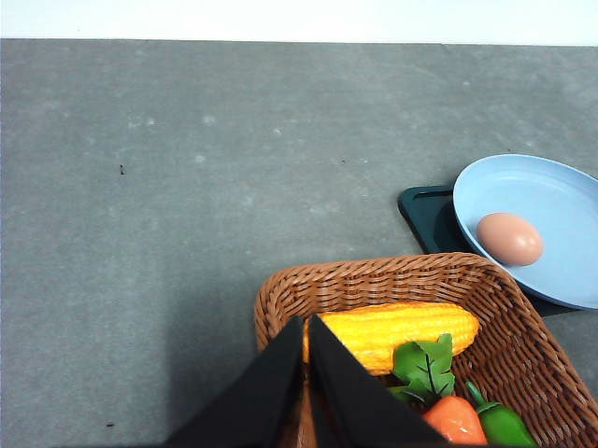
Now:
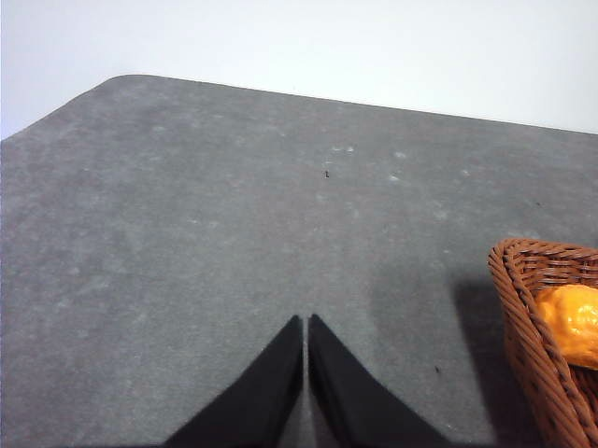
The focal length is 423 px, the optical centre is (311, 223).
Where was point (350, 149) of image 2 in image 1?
[151, 122]
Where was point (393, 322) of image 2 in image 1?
[188, 364]
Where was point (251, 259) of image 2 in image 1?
[30, 328]
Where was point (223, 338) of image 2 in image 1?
out of view
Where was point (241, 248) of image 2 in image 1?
[18, 315]
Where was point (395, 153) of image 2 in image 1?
[204, 117]
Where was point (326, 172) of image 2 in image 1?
[121, 166]
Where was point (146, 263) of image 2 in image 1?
out of view
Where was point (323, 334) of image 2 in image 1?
on the gripper
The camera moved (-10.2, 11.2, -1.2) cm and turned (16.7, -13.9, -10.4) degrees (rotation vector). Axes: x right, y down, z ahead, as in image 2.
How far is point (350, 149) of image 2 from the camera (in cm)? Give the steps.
In image 1: (151, 122)
Lens distortion: small
Without the rotation = (151, 122) rotated by (-16.7, 13.9, 10.4) degrees = (272, 233)
Parallax in y = 233 - 149 = 84 px
Pixels from centre = 233 - 223 = 10 px
Depth = (focal length * move down - pixels from centre * move ahead) / parallax = (423 * 11.2 - 10 * (-1.2)) / 84 = (4737.6 - (-12)) / 84 = 4749.6 / 84 = 56.5 cm
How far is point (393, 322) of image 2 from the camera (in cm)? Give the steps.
In image 1: (188, 364)
Lens distortion: small
Without the rotation = (188, 364) rotated by (-16.7, 13.9, 10.4) degrees = (247, 489)
Parallax in y = 489 - 322 = 167 px
Pixels from centre = 489 - 223 = 266 px
Depth = (focal length * move down - pixels from centre * move ahead) / parallax = (423 * 11.2 - 266 * (-1.2)) / 167 = (4737.6 - (-319.2)) / 167 = 5056.8 / 167 = 30.3 cm
